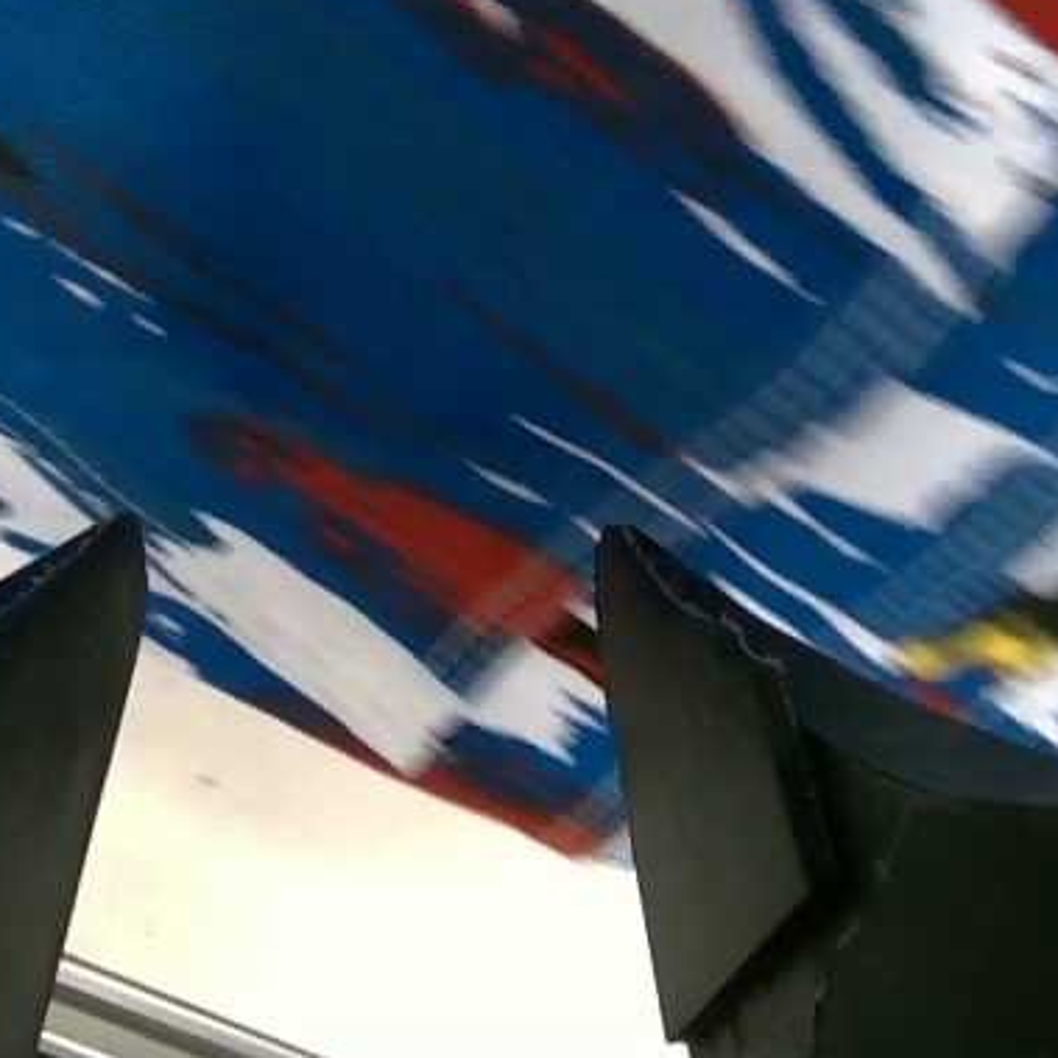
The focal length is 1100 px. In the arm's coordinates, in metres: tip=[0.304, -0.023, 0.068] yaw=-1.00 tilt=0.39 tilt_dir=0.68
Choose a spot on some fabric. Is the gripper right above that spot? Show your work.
Fabric: pixel (442, 247)
Going straight down, the gripper lands at: (392, 380)
Error right in the picture ~ 0.008 m
Error up in the picture ~ 0.026 m
Picture right, in the arm's axes = (cos(yaw), sin(yaw)) = (cos(-1.00), sin(-1.00)) = (0.540, -0.841)
Picture up, in the arm's axes = (-sin(yaw), cos(yaw)) = (0.841, 0.540)
Move = error right * picture right + error up * picture up = 0.008 * (0.540, -0.841) + 0.026 * (0.841, 0.540) = (0.026, 0.007) m
Goal = tip + move = (0.304, -0.023) + (0.026, 0.007) = (0.330, -0.016) m
Length of the move = sqrt(0.026**2 + 0.007**2) = 0.027 m
Lined up (within 0.02 m)? 0.027 >= 0.02, so no
